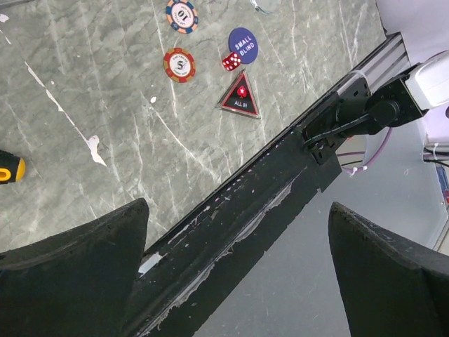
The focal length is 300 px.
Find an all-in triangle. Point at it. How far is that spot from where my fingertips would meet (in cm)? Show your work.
Where the fingertips would meet: pixel (237, 206), depth ~ 14.9 cm
All-in triangle: pixel (237, 101), depth ~ 40.2 cm
Forward = object depth - fingertip depth = 40.2 - 14.9 = 25.3 cm
Right of the fingertips ~ -1.1 cm
Down from the fingertips ~ -10.9 cm
Distance = sqrt(forward**2 + right**2 + down**2) = sqrt(25.3**2 + (-1.1)**2 + (-10.9)**2) = 27.6 cm
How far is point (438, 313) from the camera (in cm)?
6.2
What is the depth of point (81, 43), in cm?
29.6
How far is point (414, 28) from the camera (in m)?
0.642
